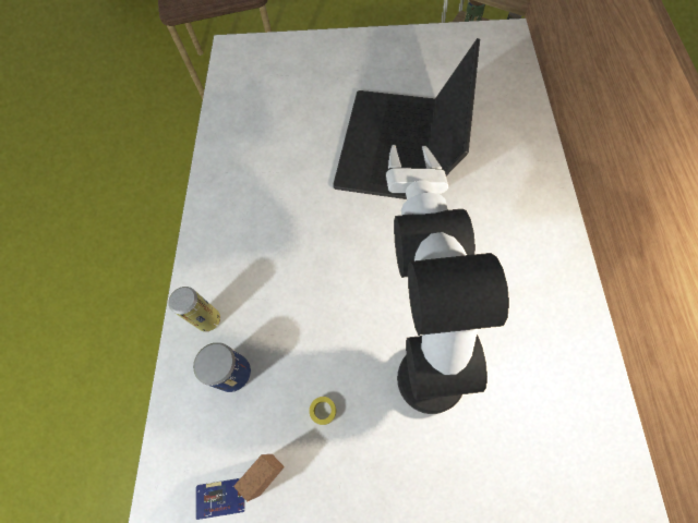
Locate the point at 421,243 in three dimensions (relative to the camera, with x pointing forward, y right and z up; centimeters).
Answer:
(57.6, 10.2, 2.5)

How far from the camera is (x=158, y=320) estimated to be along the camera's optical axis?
1.600 meters

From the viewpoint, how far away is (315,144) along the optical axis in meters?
1.039

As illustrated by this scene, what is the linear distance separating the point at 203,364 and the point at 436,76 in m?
0.930

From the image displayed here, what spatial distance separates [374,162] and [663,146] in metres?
0.556

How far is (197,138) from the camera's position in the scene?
3.493 feet

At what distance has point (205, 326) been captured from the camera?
2.678 ft

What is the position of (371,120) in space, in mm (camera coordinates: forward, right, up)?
(1047, 57, 360)

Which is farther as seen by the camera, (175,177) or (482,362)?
(175,177)

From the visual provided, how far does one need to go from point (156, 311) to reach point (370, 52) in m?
1.223

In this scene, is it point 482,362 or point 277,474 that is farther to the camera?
point 277,474

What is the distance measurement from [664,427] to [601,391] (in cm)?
10.5

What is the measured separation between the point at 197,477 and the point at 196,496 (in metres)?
0.029

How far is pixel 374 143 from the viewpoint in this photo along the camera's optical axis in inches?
40.01

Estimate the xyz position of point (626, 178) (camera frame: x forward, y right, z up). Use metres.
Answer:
(0.761, 0.514, 0.155)

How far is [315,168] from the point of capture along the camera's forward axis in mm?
1008

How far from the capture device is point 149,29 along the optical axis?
230.7 cm

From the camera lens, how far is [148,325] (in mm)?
1594

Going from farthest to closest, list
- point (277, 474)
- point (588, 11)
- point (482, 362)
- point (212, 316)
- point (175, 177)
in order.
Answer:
1. point (175, 177)
2. point (588, 11)
3. point (212, 316)
4. point (277, 474)
5. point (482, 362)

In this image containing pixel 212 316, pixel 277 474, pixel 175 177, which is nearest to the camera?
pixel 277 474

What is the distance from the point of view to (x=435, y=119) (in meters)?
1.008

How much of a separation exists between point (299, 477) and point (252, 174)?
0.677 m
